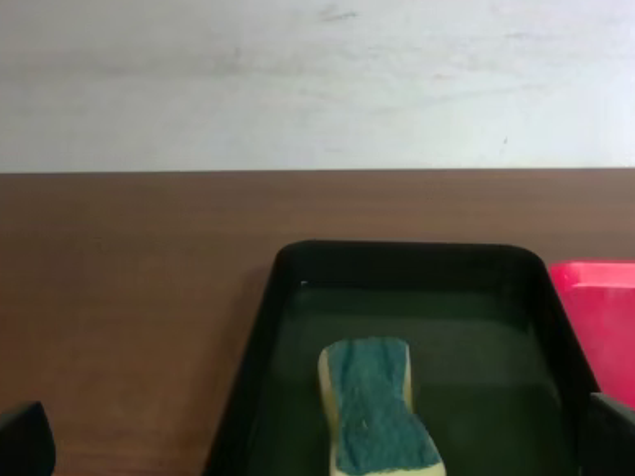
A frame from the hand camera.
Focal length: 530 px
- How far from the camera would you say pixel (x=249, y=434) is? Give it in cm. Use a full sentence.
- The depth of pixel (x=249, y=434) is 28.7 cm.
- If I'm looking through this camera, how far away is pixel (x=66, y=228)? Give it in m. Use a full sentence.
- The depth of pixel (x=66, y=228) is 0.525 m.
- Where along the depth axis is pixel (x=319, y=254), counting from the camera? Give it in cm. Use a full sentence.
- The range from the camera to pixel (x=319, y=254) is 40.0 cm.
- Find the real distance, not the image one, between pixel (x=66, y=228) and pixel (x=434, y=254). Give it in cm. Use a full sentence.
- From pixel (x=66, y=228) to pixel (x=434, y=254) it is 36.1 cm.
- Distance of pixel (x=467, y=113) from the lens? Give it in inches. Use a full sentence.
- Looking through the camera, pixel (x=467, y=113) is about 22.9 in away.
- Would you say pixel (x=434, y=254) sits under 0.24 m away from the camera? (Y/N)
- N
